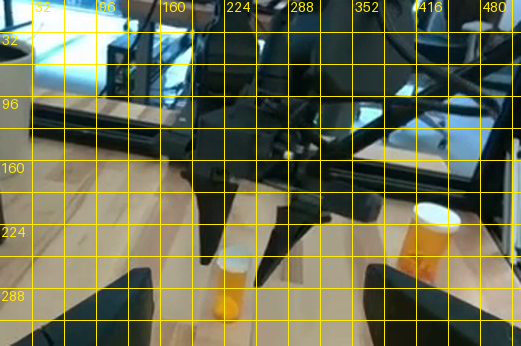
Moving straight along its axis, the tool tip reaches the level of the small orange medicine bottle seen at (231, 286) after 24.5 centimetres.
